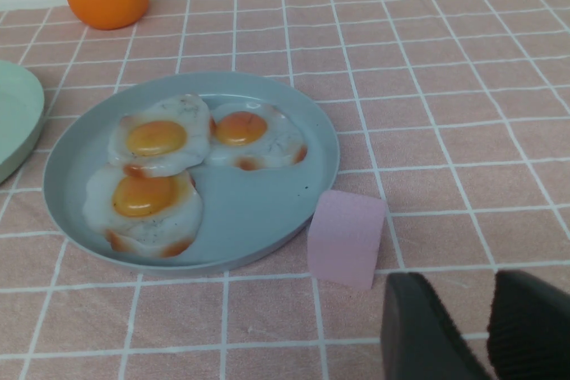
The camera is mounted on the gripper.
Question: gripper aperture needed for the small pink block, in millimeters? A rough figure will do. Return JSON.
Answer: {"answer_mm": 36}

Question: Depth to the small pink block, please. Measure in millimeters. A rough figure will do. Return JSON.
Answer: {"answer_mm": 248}

